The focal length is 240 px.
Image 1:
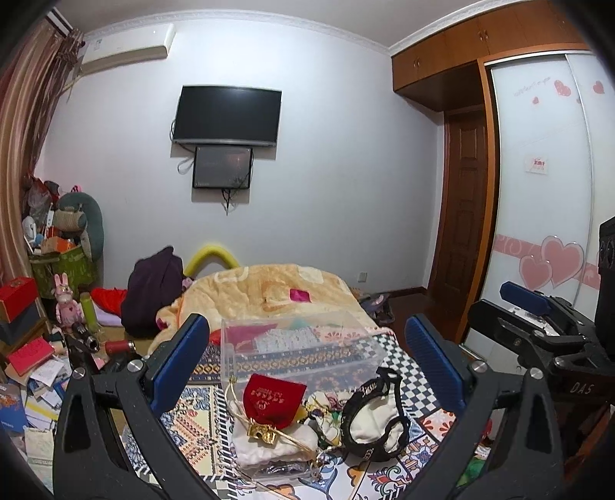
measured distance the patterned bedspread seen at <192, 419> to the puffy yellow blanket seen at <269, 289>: 689 mm.
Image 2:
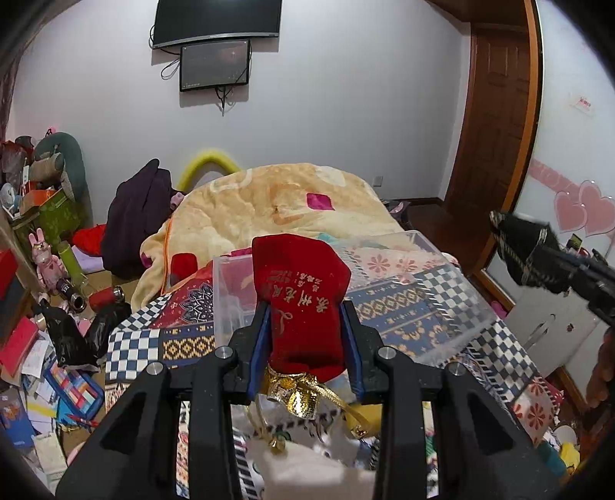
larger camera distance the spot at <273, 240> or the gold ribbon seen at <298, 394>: The spot at <273, 240>.
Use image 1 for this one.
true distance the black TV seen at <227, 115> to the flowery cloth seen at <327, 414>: 1685 mm.
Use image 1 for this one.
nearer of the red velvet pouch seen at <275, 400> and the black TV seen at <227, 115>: The red velvet pouch.
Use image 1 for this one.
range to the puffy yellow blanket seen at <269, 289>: 932 mm.
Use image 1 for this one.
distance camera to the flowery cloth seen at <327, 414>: 251 mm.
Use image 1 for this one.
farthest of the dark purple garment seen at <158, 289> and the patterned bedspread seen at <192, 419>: The dark purple garment.
